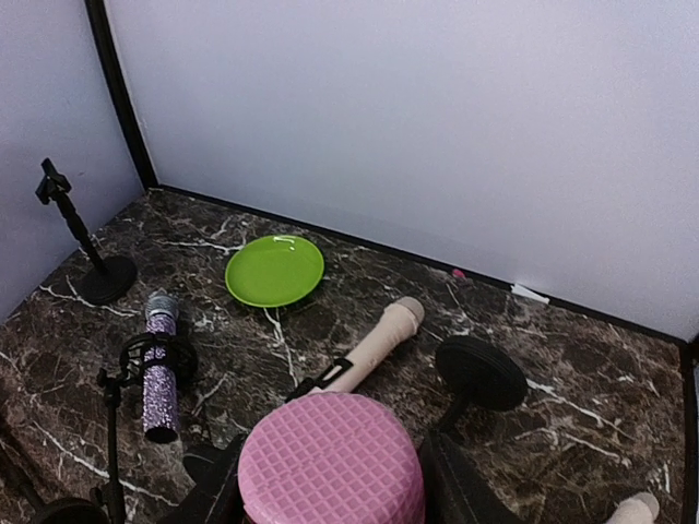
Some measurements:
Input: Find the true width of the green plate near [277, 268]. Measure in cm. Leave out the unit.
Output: 14.9
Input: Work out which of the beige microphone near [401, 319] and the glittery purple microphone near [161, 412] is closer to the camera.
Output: glittery purple microphone
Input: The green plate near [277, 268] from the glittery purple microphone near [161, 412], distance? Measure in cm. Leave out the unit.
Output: 29.1
